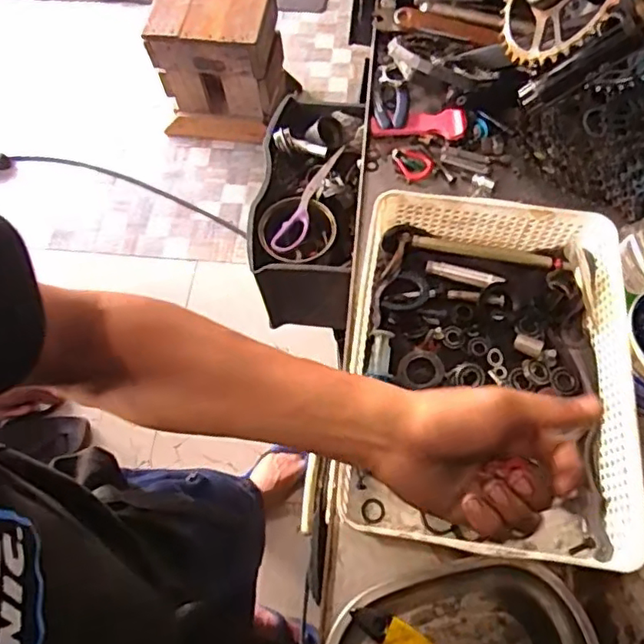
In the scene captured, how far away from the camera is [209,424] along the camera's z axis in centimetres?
41.9

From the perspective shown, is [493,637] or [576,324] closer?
[493,637]

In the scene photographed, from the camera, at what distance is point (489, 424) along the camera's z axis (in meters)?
0.377

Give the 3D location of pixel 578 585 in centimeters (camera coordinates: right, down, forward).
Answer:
(22.9, 22.9, 55.3)

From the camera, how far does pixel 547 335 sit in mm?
610

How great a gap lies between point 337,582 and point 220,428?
227mm

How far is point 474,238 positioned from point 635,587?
35.9 cm

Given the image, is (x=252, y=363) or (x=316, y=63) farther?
(x=316, y=63)

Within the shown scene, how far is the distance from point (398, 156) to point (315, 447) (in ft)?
1.429

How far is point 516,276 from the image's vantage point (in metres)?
0.638

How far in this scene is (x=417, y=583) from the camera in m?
0.531

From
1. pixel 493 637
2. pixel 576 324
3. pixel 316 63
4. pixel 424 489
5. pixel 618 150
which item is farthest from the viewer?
pixel 316 63

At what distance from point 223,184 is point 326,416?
147.2 cm

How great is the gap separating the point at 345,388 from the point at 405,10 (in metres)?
0.614

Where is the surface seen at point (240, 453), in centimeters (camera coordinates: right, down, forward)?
(-18.2, 28.7, 140.3)

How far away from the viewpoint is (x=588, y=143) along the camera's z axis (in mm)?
682

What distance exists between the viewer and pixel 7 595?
25.7 cm

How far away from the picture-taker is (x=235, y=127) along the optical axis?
5.741 ft

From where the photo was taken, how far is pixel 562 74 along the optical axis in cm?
49.8

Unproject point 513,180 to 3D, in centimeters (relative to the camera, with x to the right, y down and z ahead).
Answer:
(23.9, -17.9, 71.7)

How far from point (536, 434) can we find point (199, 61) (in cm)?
143.6

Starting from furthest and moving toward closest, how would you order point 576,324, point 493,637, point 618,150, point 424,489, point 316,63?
point 316,63, point 618,150, point 576,324, point 493,637, point 424,489

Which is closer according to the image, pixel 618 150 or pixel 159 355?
pixel 159 355
